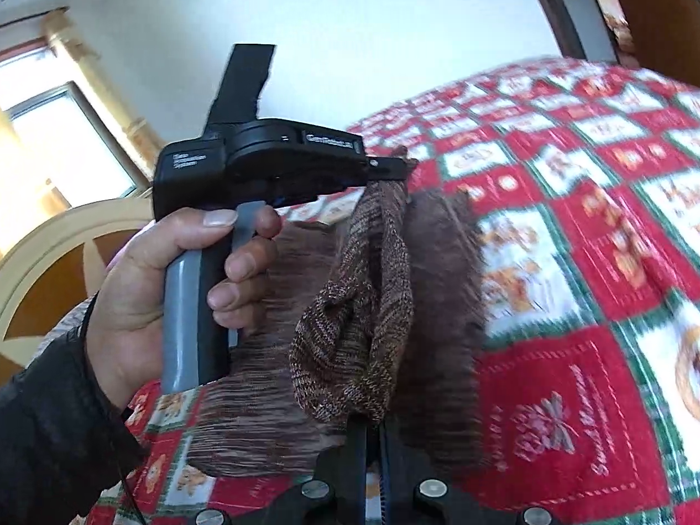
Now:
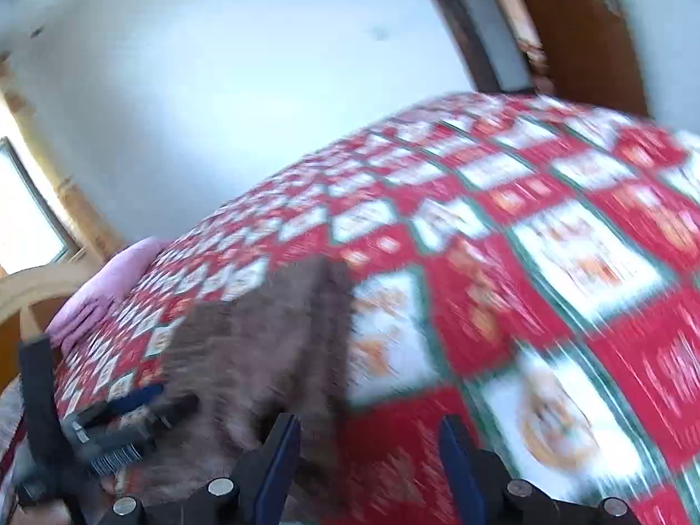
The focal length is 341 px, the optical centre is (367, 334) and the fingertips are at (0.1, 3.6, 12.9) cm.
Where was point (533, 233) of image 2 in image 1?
[660, 191]
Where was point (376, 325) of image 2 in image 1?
[510, 258]
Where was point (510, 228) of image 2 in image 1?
[636, 183]
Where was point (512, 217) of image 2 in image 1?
[636, 173]
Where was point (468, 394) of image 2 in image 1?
[621, 336]
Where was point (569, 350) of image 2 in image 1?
out of view
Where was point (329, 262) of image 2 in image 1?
[444, 194]
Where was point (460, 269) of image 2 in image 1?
[593, 212]
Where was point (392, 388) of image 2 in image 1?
[536, 323]
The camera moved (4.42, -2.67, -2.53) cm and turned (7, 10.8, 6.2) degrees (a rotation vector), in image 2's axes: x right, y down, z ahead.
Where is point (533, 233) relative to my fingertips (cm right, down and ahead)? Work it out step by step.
Same point in image 1: (660, 191)
Lens distortion: too large to triangulate
Estimated depth ≈ 25.8 cm
Right of the camera ≈ 14.2 cm
Down from the camera ≈ -8.6 cm
Offset = (right, down, depth) − fingertips = (14.2, -8.6, 25.8) − (0.1, 3.6, 12.9) = (14.1, -12.2, 12.9) cm
Would closing now pinch that exact spot? no
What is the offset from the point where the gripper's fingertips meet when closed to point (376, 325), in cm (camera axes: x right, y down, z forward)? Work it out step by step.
Same point in image 1: (510, 258)
Lens distortion: too large to triangulate
Estimated depth ≈ 26.3 cm
Right of the camera = (x − centre x) × depth ÷ focal length = (376 − 367) × 26.3 ÷ 341 = 0.7 cm
Down from the camera = (y − centre y) × depth ÷ focal length = (325 − 334) × 26.3 ÷ 341 = -0.7 cm
Offset = (right, down, depth) − fingertips = (0.7, -0.7, 26.3) − (0.1, 3.6, 12.9) = (0.6, -4.3, 13.4) cm
Would closing now pinch that exact spot? no
